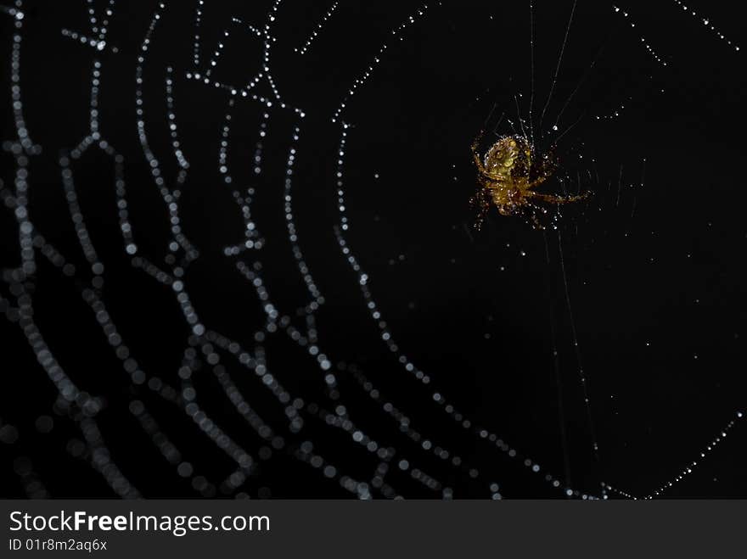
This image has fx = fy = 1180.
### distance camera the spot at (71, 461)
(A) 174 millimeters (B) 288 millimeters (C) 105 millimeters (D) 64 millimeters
(C) 105 millimeters

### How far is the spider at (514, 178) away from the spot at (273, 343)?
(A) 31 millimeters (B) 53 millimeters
(A) 31 millimeters

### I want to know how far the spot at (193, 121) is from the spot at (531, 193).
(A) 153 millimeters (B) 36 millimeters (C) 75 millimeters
(B) 36 millimeters

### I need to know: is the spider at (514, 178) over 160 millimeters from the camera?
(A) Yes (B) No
(B) No

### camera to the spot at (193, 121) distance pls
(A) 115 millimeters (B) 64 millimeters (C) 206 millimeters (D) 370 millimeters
(A) 115 millimeters

